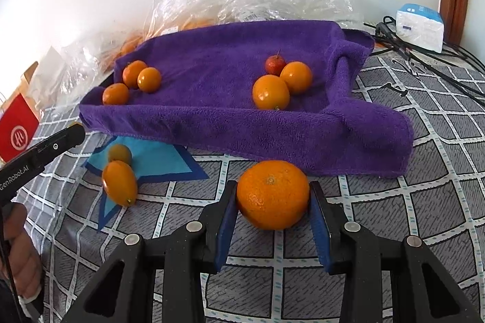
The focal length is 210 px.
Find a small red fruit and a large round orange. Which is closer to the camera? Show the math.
Small red fruit: pixel (275, 64), depth ≈ 21.6 cm
Large round orange: pixel (273, 189), depth ≈ 10.0 cm
Compare the depths: 10.0 < 21.6
Answer: large round orange
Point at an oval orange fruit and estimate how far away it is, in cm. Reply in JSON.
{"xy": [296, 75], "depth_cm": 18.4}
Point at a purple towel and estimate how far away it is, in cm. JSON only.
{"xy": [329, 132], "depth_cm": 12.8}
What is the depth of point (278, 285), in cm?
9.4
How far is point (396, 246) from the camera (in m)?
0.063
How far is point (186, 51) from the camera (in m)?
0.312
